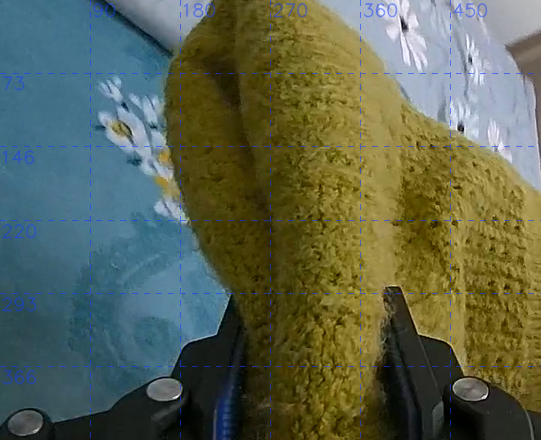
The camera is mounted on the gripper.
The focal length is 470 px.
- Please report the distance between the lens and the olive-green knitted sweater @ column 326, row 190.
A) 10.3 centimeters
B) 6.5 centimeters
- A
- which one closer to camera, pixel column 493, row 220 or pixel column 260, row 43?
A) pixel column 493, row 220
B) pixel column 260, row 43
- B
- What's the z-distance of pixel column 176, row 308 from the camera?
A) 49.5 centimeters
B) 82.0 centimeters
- A
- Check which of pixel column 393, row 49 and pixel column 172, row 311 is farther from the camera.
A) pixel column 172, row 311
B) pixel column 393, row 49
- B
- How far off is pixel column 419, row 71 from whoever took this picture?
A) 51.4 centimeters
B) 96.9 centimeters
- B
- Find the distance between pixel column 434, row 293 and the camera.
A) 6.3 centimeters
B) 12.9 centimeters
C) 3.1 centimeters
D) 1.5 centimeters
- B
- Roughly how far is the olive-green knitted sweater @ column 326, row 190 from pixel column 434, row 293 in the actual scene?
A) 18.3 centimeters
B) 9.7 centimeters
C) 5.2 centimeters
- C
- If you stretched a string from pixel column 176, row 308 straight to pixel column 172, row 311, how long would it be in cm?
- 0.7 centimeters
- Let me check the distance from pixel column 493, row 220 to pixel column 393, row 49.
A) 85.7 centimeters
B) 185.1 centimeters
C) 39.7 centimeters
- A
